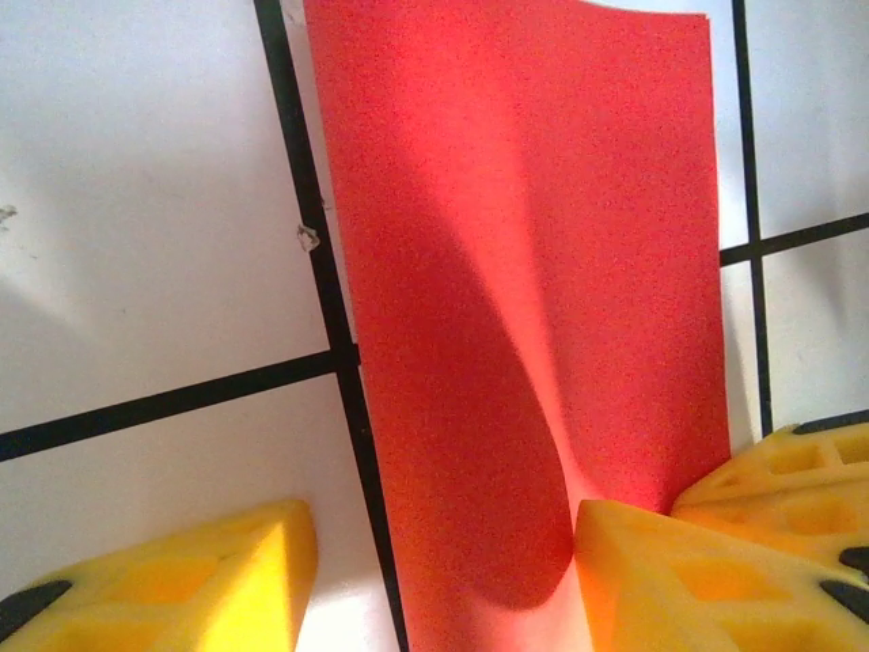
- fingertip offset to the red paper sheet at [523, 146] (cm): right by 1.5, up by 5.9 and forward by 3.4
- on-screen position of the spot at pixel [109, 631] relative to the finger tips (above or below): below
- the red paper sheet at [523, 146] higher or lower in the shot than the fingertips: higher
